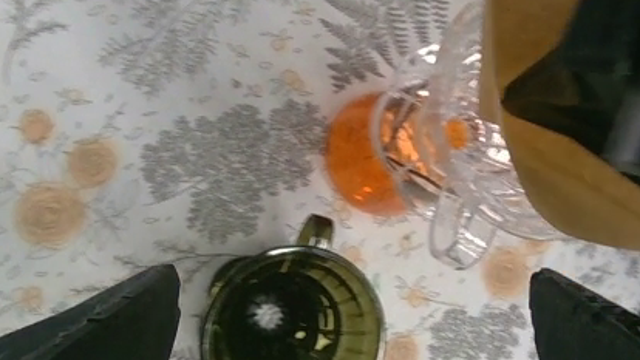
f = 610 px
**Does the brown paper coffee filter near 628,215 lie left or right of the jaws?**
Right

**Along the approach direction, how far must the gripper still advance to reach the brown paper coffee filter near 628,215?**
45 millimetres

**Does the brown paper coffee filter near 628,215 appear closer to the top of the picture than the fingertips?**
Yes

